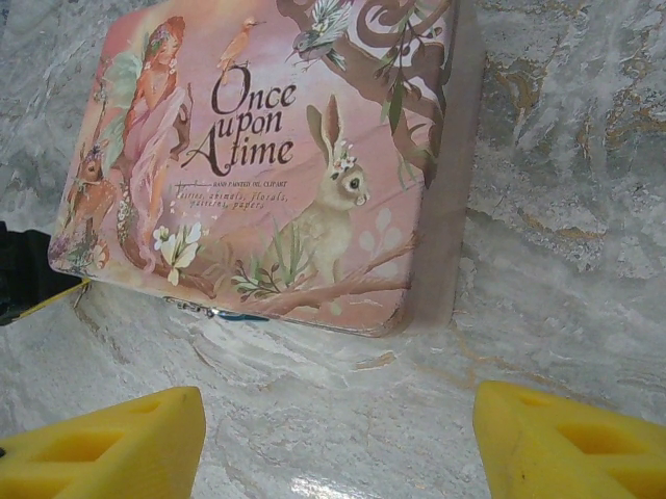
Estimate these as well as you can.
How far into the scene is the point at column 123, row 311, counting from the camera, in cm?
35.1 cm
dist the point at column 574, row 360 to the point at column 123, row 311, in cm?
33.7 cm
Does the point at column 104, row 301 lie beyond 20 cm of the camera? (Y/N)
Y
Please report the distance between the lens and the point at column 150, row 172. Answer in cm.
22.9 cm
